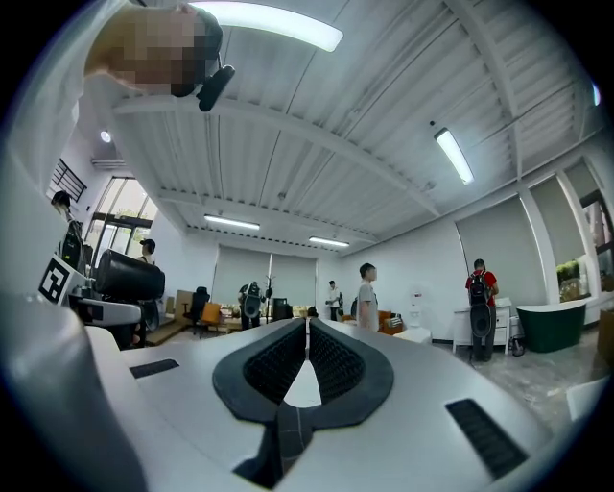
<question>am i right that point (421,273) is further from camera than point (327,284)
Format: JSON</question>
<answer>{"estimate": false}</answer>
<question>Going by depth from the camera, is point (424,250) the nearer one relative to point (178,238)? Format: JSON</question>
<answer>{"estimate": true}</answer>
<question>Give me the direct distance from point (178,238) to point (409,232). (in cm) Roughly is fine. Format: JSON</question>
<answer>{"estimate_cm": 655}</answer>
